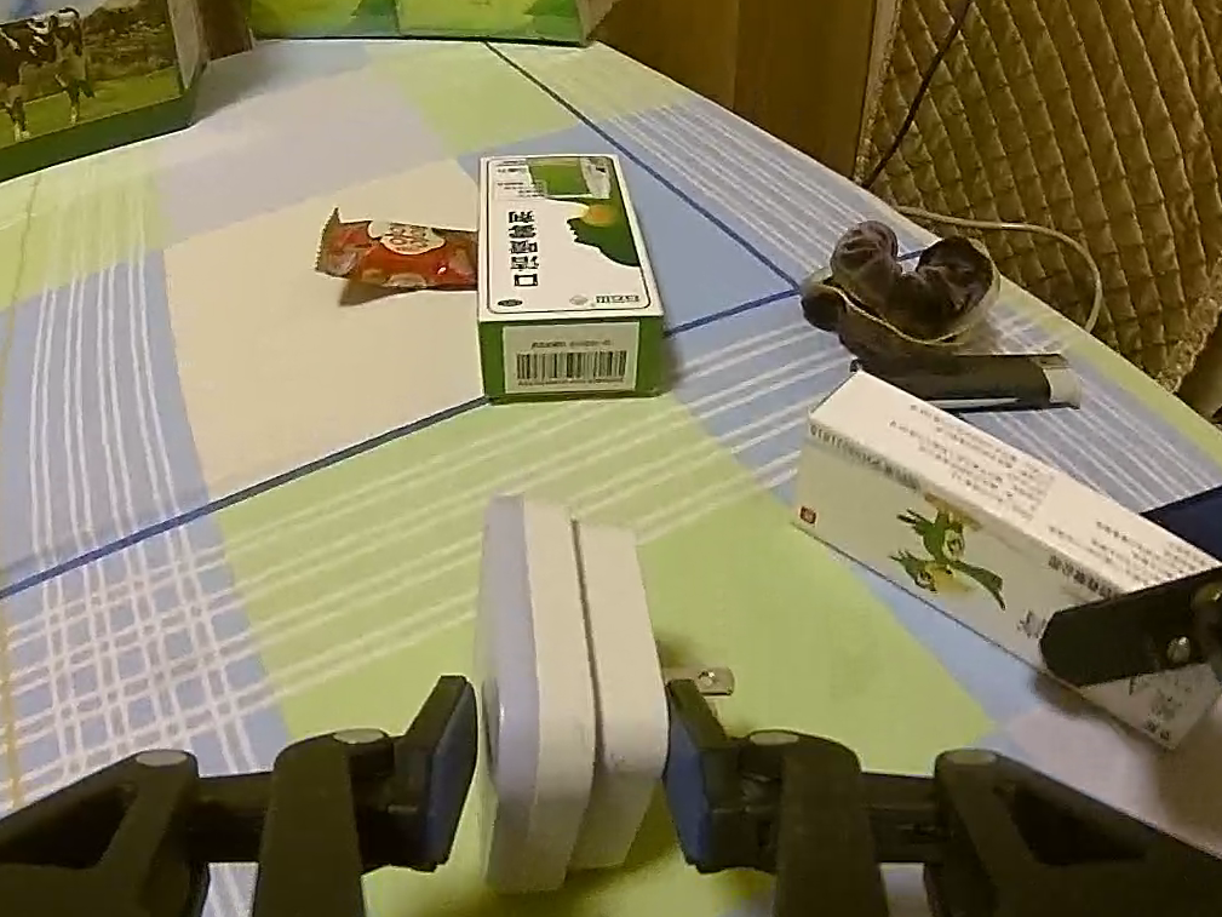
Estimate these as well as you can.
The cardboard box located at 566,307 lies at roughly 10.7 inches from the camera.
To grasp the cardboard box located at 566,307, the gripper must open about 2.2 inches.
